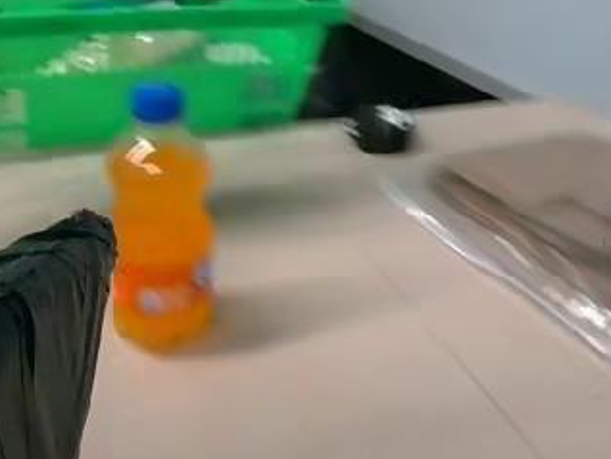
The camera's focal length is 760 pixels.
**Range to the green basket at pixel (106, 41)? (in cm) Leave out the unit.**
61

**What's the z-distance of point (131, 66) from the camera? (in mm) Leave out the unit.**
636

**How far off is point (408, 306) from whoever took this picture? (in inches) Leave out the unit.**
19

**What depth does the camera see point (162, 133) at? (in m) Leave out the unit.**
0.38

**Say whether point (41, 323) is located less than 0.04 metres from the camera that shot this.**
nope

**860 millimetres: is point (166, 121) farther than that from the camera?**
nope

